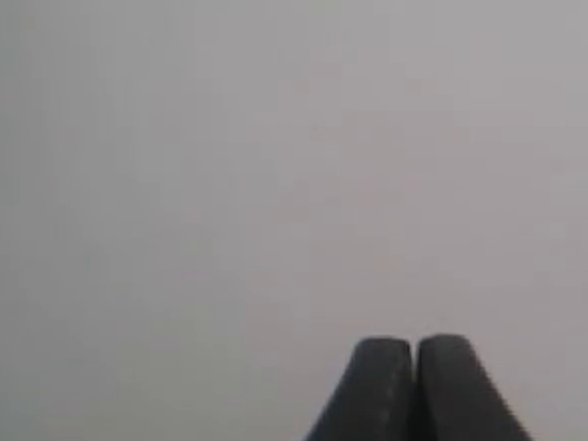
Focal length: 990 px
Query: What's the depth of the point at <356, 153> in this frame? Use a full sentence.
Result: The z-distance from the camera to the point at <356, 153> is 0.679 m.
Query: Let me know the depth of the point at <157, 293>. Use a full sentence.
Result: From the lens, the point at <157, 293> is about 0.735 m away.
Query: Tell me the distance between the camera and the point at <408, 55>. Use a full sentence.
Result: From where the picture was taken, the point at <408, 55> is about 0.657 m away.
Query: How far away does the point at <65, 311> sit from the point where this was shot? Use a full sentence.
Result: The estimated depth of the point at <65, 311> from the camera is 0.754 m.
